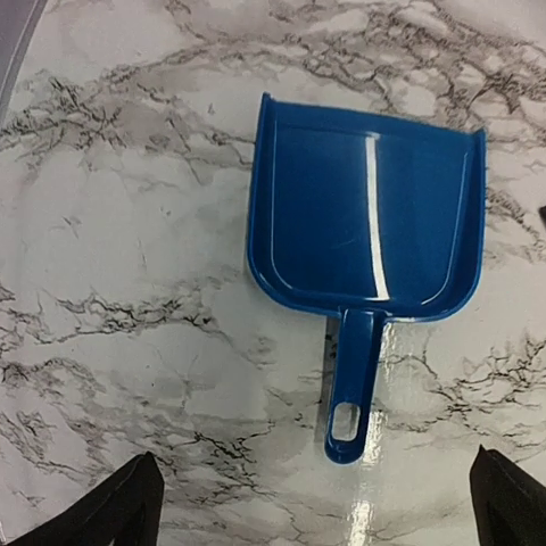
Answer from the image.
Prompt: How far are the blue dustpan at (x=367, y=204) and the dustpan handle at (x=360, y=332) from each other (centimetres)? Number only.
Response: 6.8

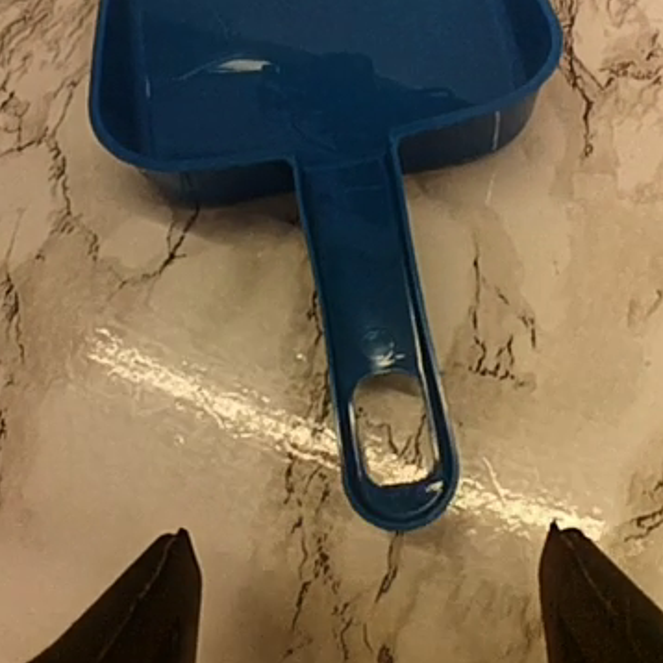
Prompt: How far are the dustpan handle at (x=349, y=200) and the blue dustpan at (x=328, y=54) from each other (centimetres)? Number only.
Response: 5.6

